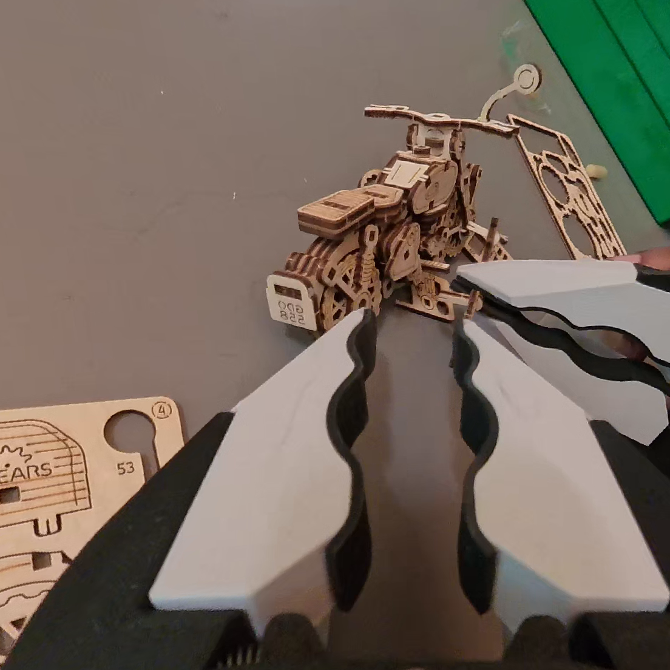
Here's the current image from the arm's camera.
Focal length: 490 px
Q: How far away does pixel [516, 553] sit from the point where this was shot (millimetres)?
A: Looks like 63 mm.
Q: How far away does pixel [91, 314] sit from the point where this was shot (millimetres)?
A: Looks like 145 mm.
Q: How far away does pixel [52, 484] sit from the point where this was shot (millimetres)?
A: Looks like 121 mm.
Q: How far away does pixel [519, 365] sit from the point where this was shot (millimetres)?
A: Looks like 104 mm.
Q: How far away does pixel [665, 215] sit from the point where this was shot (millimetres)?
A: Looks like 429 mm.
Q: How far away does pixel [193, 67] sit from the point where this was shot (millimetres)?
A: Looks like 205 mm.
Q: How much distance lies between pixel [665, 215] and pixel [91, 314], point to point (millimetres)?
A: Close to 490 mm.
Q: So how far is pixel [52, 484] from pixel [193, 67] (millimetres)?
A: Looks like 158 mm.
